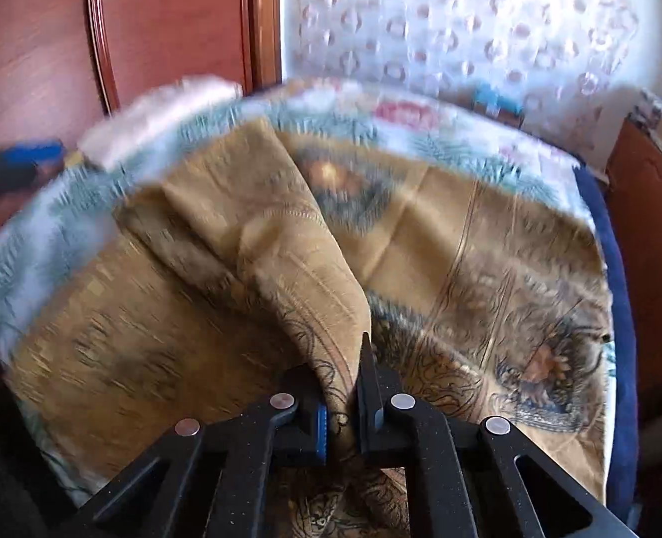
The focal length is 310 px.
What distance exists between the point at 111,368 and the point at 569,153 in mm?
2017

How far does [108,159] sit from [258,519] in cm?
38.9

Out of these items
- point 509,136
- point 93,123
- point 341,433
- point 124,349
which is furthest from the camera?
point 509,136

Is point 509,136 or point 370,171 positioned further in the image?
point 509,136

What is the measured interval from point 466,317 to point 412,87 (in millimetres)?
1842

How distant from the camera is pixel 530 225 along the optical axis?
0.19 m

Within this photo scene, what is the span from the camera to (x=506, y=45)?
1137 mm

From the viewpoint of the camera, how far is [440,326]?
0.14 metres

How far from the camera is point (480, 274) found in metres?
0.16

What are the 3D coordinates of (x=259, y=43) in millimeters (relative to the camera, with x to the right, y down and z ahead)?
(-310, -946, 1033)

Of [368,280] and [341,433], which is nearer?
[341,433]

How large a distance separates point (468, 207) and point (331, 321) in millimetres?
151

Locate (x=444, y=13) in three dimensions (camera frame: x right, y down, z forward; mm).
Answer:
(599, -1377, 1169)

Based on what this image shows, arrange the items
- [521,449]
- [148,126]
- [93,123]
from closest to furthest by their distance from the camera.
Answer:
[521,449]
[148,126]
[93,123]

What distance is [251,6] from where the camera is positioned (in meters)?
0.87

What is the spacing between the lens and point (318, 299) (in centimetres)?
10.6

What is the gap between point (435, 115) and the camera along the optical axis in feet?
3.24

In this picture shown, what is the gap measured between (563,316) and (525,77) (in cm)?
175.4

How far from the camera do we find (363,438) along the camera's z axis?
0.07 metres

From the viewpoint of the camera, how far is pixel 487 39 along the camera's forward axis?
3.833ft

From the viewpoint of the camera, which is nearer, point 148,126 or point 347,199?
point 347,199

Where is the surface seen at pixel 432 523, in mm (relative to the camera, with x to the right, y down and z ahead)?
(17, 44, 38)

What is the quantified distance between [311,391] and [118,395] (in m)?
0.11
